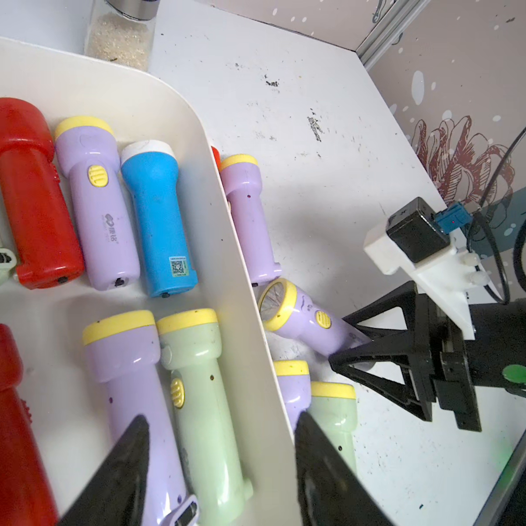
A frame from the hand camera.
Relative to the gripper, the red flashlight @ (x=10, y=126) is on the left.
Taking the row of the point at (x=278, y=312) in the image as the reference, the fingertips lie below it.
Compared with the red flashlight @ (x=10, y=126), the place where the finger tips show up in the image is lower.
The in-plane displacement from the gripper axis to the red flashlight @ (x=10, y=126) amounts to 6 inches left and 3 inches up.
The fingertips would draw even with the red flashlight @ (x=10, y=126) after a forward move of 6 inches.
